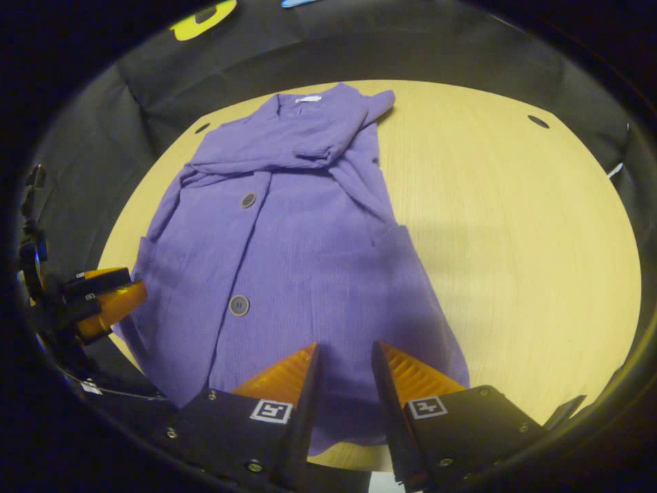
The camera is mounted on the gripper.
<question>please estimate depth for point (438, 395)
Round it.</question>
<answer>Point (438, 395) sits about 7 centimeters away.</answer>
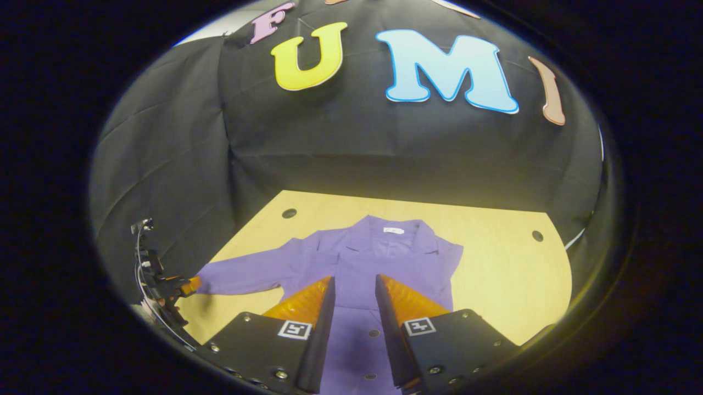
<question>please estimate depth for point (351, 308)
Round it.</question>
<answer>Point (351, 308) sits about 28 centimeters away.</answer>
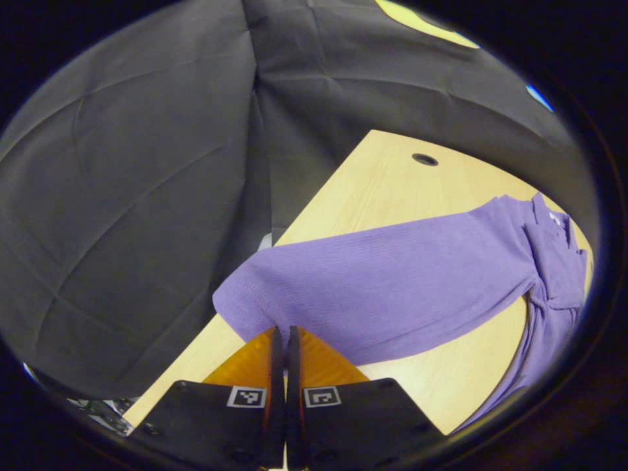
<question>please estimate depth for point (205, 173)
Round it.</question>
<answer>Point (205, 173) sits about 58 centimeters away.</answer>
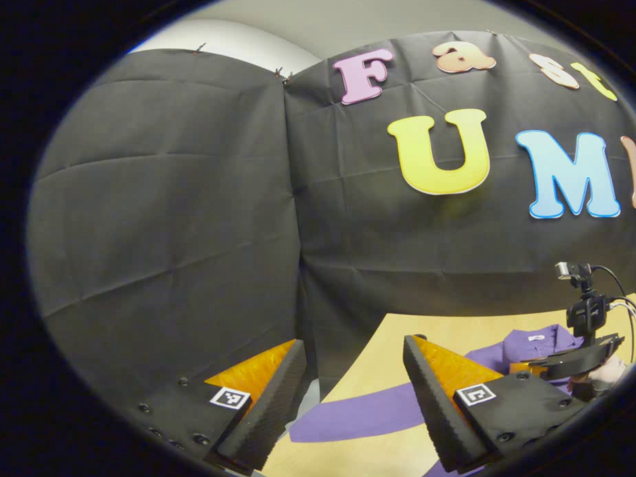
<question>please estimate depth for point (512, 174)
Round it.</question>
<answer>Point (512, 174) sits about 47 centimeters away.</answer>
